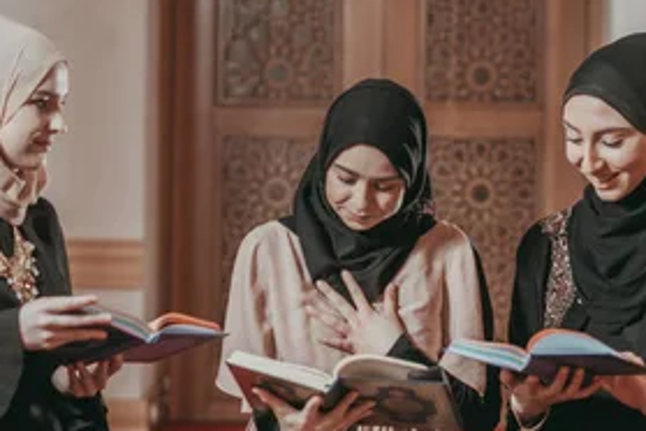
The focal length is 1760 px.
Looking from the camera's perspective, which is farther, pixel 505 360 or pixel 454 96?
pixel 454 96

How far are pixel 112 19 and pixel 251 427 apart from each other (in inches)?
147

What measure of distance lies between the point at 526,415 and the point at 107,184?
391 centimetres

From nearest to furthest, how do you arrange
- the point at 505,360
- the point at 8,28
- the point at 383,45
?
the point at 505,360, the point at 8,28, the point at 383,45

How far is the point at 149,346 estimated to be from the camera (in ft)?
9.74

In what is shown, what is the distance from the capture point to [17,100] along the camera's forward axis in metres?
3.14

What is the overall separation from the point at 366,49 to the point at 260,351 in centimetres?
395

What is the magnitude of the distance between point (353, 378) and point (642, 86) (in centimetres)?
75

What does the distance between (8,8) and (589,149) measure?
403cm

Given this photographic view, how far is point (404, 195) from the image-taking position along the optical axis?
3.16m

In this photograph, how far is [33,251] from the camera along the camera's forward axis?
3300 mm

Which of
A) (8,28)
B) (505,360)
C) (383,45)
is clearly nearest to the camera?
(505,360)

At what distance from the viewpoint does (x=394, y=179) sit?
3077 mm

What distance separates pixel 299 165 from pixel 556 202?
1.03m

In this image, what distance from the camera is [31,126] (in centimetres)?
316

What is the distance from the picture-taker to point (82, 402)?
3.28 meters

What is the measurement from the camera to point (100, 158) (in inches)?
262

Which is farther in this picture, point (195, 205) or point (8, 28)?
point (195, 205)

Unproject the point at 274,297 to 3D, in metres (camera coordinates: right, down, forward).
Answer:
(-0.09, 0.15, 3.16)

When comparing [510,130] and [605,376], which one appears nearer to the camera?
[605,376]

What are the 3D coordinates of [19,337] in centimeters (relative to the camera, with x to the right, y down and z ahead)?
(-50, 20, 293)

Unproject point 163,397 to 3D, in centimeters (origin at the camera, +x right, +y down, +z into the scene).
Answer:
(-63, 72, 706)

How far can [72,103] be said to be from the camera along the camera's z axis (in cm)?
664
